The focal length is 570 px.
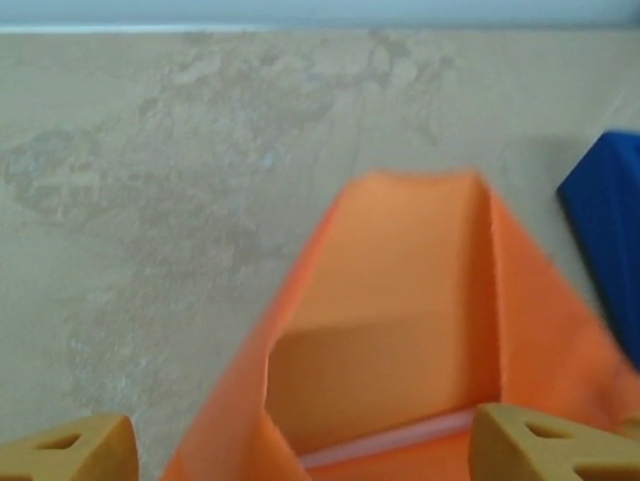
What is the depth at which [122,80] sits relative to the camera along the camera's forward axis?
16.36 inches

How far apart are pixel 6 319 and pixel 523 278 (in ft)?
0.86

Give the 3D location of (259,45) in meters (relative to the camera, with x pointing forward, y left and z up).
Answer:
(0.475, 0.051, 0.166)

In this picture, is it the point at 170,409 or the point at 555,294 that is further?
the point at 170,409

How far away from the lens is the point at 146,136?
386 mm

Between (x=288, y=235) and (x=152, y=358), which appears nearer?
(x=152, y=358)

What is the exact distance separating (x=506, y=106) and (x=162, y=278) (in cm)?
33.7

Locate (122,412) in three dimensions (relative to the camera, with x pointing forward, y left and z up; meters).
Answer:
(0.276, 0.098, -0.085)

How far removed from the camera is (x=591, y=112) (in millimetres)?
519

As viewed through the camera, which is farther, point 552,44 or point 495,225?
point 552,44

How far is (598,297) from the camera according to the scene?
1.266 ft

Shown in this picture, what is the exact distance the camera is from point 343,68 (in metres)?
0.48

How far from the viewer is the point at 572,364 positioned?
0.15 m

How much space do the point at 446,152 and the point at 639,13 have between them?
18.15 inches

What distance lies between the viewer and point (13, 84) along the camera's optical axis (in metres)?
0.39

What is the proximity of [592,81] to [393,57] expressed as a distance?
0.671 feet

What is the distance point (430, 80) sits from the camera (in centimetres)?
49.7

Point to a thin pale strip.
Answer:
(387,441)
